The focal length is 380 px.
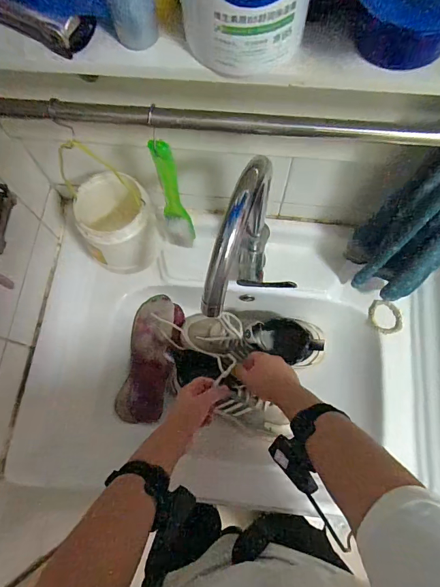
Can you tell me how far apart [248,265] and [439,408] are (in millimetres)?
374

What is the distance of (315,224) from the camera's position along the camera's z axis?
2.157ft

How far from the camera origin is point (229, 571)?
393 mm

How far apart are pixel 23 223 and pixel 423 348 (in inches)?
26.32

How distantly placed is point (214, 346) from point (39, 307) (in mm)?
312

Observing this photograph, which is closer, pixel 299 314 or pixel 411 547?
pixel 411 547

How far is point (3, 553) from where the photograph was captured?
1.797 feet

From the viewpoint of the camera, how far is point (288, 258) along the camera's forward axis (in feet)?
2.351

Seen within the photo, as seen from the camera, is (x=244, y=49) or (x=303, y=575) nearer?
(x=244, y=49)

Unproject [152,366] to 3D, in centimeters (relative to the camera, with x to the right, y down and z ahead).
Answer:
(-12.7, 13.6, 71.7)

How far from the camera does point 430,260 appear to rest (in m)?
0.519

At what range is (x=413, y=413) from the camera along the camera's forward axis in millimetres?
621

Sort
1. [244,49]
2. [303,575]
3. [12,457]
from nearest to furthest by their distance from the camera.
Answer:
1. [244,49]
2. [303,575]
3. [12,457]

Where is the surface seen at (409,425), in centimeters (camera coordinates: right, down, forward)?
(30.5, 21.4, 61.9)

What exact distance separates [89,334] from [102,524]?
34.4cm

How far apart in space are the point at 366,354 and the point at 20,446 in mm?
587

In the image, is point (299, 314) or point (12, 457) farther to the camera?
point (299, 314)

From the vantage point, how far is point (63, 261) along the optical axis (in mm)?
676

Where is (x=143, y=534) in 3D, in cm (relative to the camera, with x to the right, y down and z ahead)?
(-8.2, 25.9, 41.2)

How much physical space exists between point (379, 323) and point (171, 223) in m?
0.402

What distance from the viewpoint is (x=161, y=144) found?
416 millimetres

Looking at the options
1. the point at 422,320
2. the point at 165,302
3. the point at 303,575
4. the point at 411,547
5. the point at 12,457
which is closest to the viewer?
the point at 411,547

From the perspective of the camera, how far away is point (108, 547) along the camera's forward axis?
390 mm
